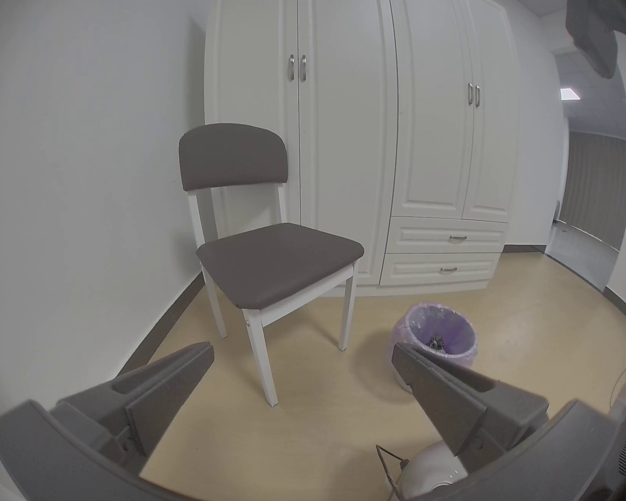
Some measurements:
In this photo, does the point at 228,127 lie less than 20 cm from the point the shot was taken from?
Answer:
no
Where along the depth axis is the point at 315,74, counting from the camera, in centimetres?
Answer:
about 60.9 cm
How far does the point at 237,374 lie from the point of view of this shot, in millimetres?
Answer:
about 596 mm
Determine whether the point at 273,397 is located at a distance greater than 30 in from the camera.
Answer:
no
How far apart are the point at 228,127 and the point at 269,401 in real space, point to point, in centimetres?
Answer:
about 85.0 cm
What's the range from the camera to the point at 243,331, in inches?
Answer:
about 31.3 in
